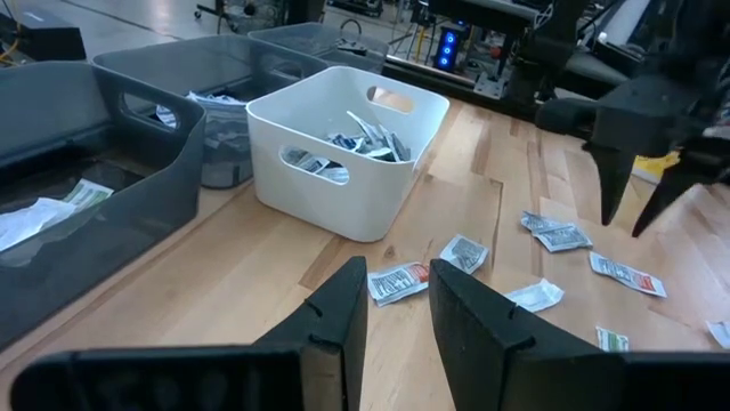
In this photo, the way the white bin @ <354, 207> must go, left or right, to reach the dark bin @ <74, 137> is left.
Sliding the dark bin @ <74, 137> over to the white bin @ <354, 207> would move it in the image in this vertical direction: down.
